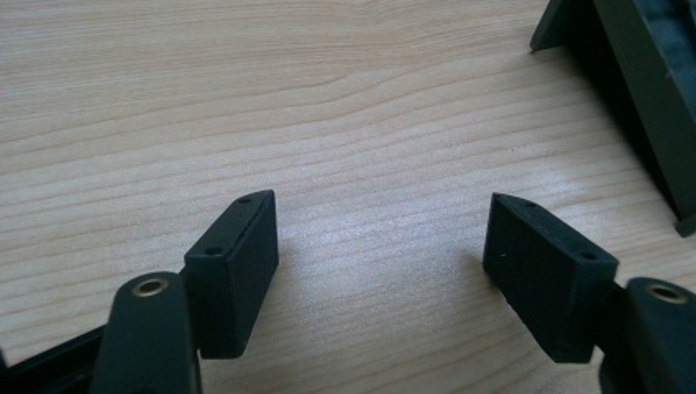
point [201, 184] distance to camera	0.123 meters
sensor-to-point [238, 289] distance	0.068 meters
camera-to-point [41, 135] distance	0.132 meters
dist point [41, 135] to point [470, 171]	0.158 meters
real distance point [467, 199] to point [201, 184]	0.091 meters
